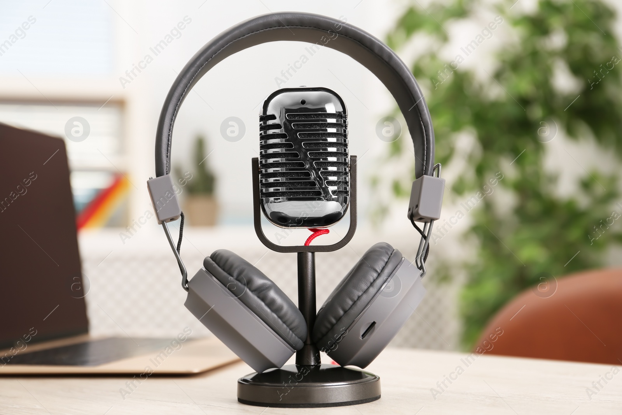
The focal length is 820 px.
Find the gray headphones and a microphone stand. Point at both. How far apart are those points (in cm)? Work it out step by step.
Gray headphones: at (376, 268), depth ≈ 45.2 cm
Microphone stand: at (308, 363), depth ≈ 46.5 cm
Offset in the image plane ≈ 6.6 cm
Depth offset = 46.5 - 45.2 = 1.3 cm
Total distance = √(offset in the image plane² + depth offset²) = √(6.6² + 1.3²) = 6.7 cm
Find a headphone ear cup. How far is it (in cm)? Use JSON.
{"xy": [367, 307], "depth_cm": 43.8}
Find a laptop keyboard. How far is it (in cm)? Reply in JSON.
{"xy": [92, 352], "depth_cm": 58.0}
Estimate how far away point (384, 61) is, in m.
0.46
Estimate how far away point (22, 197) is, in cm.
59.2
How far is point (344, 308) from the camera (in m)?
0.44
